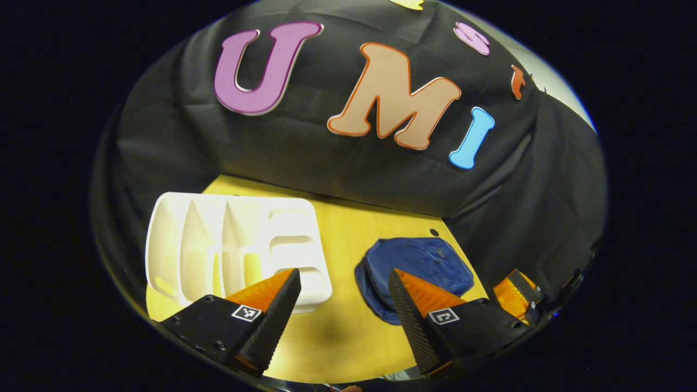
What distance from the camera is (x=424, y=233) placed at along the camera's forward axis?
0.720 m

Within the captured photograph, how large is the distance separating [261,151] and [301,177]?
0.545ft

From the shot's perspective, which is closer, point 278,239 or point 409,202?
point 278,239

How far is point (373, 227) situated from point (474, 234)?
0.700m

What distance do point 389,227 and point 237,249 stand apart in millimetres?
542

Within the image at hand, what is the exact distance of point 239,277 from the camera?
31.2 cm

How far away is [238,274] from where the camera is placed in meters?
0.315

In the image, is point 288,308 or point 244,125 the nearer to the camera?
point 288,308

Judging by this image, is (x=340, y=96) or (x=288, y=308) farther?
(x=340, y=96)

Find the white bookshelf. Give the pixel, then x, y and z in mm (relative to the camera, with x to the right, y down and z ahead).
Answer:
(234, 245), at (-269, 123, 333)

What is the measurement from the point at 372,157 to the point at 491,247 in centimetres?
88.1

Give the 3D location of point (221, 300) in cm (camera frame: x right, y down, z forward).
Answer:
(-7.2, 6.5, 6.2)

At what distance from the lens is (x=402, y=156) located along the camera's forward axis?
1.712ft

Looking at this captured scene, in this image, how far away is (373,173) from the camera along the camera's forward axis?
565mm

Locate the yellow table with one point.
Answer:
[337, 337]

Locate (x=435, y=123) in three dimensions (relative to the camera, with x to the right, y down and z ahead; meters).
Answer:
(0.260, -0.258, 0.430)

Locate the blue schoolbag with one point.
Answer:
(419,264)

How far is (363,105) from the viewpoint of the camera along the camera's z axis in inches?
13.98

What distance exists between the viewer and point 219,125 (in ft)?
1.158

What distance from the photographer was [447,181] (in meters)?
0.634
